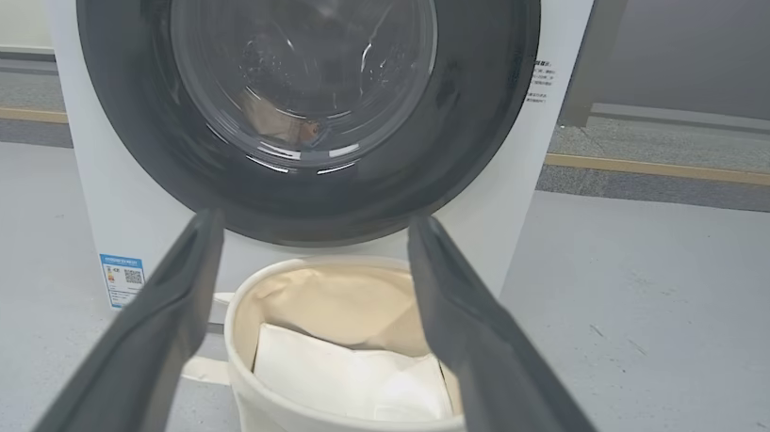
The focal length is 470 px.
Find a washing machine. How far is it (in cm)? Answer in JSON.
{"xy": [318, 0], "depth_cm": 51.7}
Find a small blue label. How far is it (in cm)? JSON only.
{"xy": [121, 268], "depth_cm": 70.6}
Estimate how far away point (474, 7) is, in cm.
45.4
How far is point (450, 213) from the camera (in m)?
0.594
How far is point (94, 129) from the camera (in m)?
0.591
